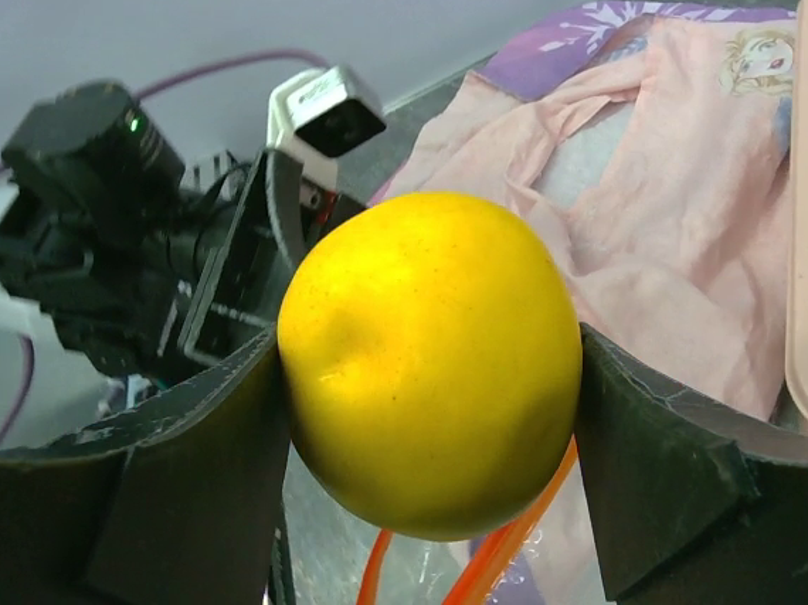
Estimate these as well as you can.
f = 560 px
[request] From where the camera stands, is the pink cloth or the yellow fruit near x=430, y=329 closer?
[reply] yellow fruit
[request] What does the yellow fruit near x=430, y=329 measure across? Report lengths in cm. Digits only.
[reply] 6.3
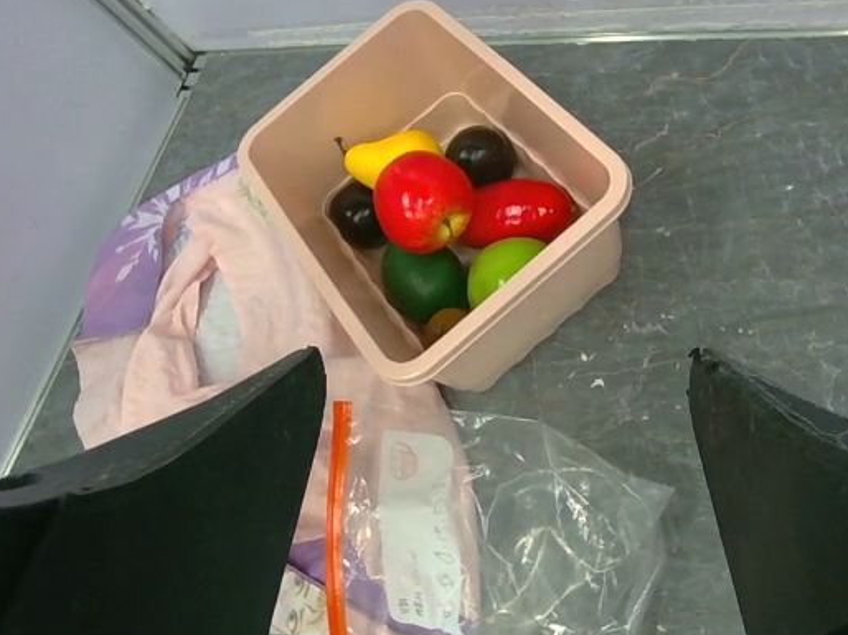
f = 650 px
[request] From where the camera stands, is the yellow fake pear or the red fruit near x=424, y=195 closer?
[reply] red fruit
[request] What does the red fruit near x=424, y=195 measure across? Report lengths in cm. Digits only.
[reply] 7.5
